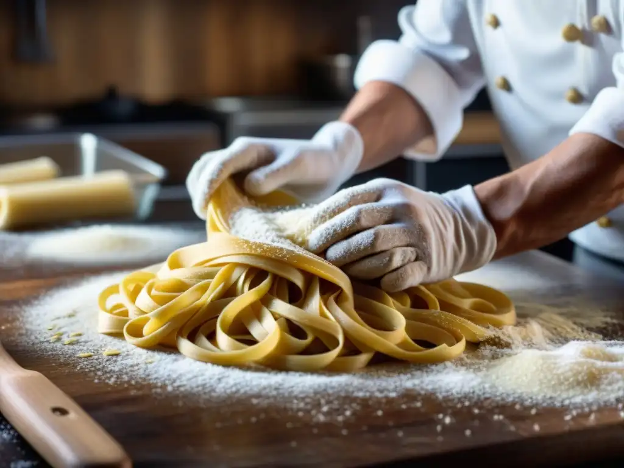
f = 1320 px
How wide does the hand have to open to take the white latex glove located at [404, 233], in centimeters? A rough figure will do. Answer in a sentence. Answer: The width across the white latex glove located at [404, 233] works out to 9 cm.
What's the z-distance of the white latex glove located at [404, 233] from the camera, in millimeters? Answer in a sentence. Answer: The z-distance from the camera to the white latex glove located at [404, 233] is 1148 mm.
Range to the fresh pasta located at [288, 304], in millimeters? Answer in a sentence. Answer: From where the picture was taken, the fresh pasta located at [288, 304] is about 1131 mm away.
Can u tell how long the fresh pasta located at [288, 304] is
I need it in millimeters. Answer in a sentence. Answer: Judging from the image, the fresh pasta located at [288, 304] is about 352 mm long.
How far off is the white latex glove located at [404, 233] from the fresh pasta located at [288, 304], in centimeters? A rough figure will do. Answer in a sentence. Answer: A string stretched from the fresh pasta located at [288, 304] to the white latex glove located at [404, 233] would measure 12 cm.
